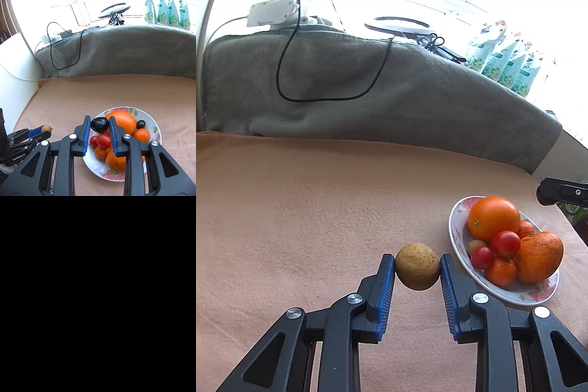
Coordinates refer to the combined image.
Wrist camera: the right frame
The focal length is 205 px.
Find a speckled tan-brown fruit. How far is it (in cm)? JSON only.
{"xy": [418, 266], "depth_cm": 11.1}
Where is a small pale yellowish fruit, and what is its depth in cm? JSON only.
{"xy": [477, 245], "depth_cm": 23.0}
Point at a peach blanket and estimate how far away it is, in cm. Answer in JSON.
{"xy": [288, 219], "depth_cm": 19.9}
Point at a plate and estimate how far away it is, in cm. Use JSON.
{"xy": [456, 215], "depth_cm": 25.6}
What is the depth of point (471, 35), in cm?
42.4
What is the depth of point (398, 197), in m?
0.287
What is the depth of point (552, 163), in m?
0.552
